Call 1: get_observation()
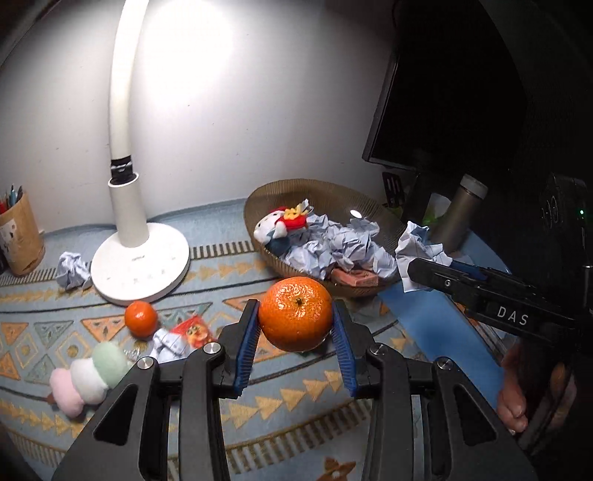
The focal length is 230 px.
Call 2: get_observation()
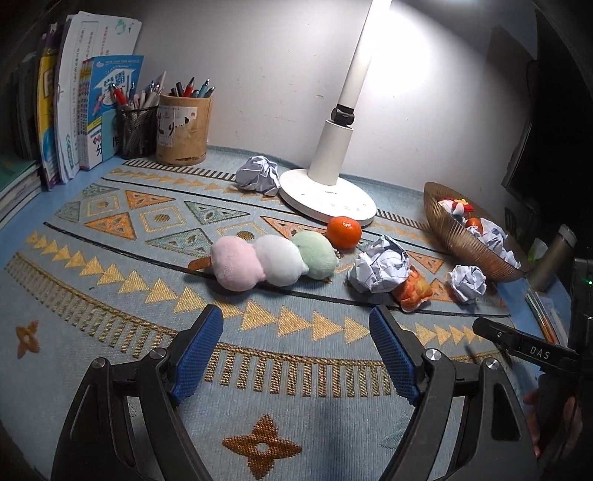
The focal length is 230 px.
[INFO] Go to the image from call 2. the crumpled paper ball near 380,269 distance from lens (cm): 19
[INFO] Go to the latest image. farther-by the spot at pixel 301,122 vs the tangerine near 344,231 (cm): 13
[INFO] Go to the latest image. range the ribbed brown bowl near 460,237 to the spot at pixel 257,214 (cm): 28
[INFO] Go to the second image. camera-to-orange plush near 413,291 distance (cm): 20
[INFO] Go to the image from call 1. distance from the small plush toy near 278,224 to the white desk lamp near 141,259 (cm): 20
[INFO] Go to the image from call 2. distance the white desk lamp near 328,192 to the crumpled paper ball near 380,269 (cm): 18
